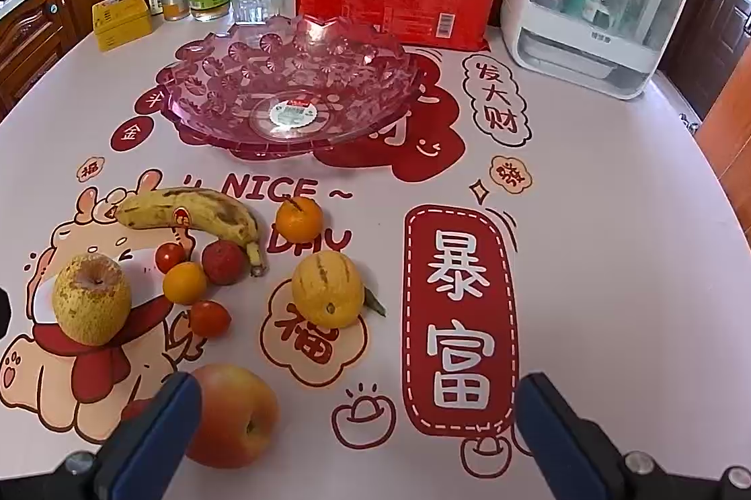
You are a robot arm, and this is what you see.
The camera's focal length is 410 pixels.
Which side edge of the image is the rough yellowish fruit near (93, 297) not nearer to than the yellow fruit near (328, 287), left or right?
right
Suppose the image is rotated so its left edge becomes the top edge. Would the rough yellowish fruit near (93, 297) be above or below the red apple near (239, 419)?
above
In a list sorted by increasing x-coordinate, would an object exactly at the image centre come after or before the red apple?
after
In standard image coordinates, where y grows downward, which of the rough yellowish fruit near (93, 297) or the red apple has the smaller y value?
the rough yellowish fruit
